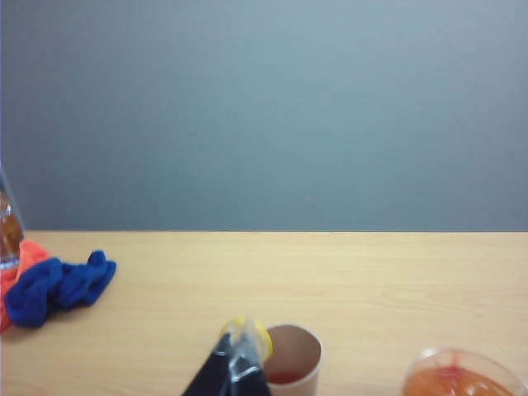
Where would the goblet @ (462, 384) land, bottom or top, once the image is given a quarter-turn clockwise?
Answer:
bottom
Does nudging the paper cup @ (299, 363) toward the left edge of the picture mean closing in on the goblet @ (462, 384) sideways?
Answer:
no
